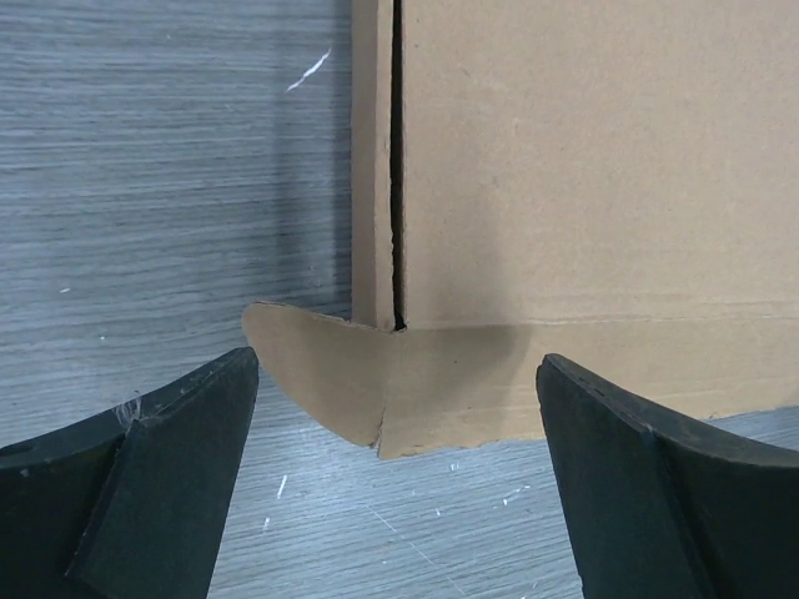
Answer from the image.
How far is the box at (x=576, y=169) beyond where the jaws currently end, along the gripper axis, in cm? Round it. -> 5 cm.
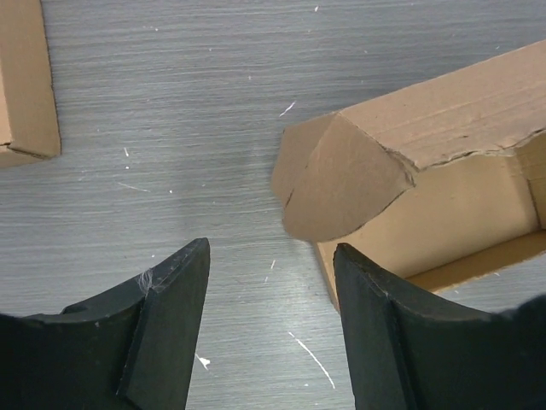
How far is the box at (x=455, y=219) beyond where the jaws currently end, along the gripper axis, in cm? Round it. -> 14 cm.
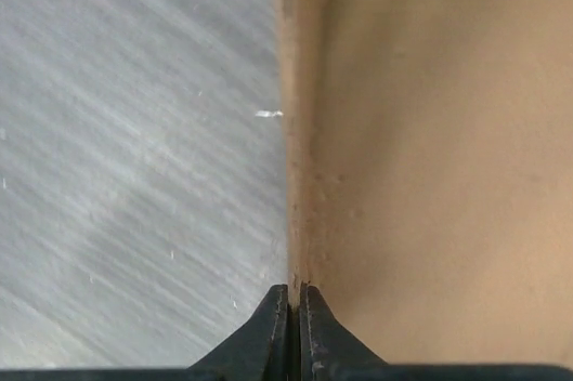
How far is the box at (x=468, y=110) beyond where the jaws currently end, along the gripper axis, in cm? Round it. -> 6 cm.
